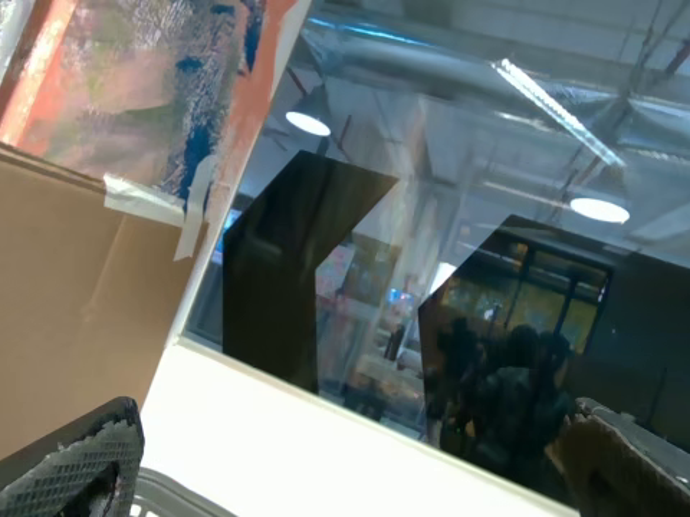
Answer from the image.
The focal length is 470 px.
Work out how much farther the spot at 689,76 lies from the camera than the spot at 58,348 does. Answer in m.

0.142 m

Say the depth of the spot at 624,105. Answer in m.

0.805 m

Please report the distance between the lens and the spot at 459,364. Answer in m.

0.803 m

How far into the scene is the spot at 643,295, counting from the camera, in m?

0.756 m

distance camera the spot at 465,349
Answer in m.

0.804 m

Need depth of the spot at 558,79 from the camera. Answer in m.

0.836 m

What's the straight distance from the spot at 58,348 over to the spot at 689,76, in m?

1.094 m

